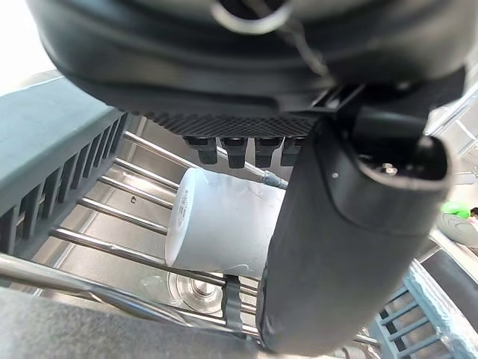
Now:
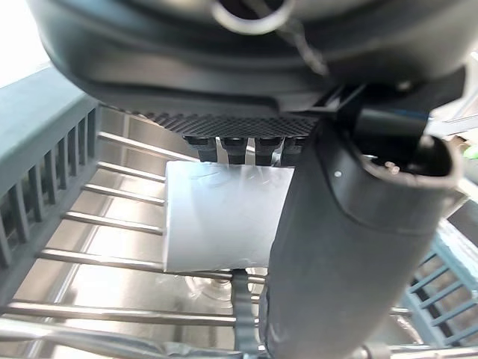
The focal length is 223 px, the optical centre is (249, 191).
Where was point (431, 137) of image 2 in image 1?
on the gripper
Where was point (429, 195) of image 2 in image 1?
on the gripper
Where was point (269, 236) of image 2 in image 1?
hidden
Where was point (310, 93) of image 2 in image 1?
on the gripper
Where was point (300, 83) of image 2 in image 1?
on the gripper
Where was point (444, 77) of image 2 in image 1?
on the gripper
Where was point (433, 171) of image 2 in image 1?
on the gripper
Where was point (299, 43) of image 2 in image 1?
on the gripper
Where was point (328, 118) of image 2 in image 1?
on the gripper
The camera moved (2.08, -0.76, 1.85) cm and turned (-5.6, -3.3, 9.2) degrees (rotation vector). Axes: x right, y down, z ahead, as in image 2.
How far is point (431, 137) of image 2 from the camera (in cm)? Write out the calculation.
Match in image 1: it moves with the camera, so can't triangulate
Estimated depth ≈ 5.2 cm
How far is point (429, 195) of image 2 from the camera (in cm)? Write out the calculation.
Match in image 1: it moves with the camera, so can't triangulate
Estimated depth ≈ 4.5 cm
